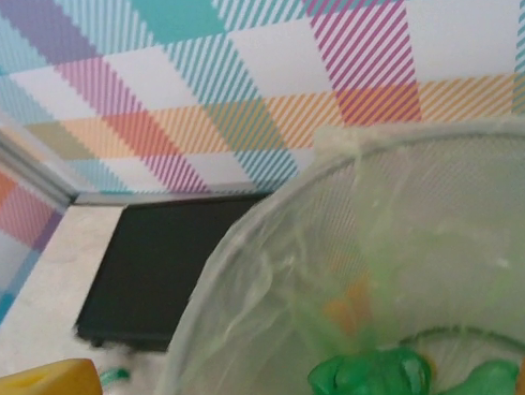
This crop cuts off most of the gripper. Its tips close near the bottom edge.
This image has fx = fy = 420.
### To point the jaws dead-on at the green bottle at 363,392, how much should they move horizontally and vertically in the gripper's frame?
Right 49 mm / down 200 mm

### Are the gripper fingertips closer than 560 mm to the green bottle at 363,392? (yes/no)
Yes

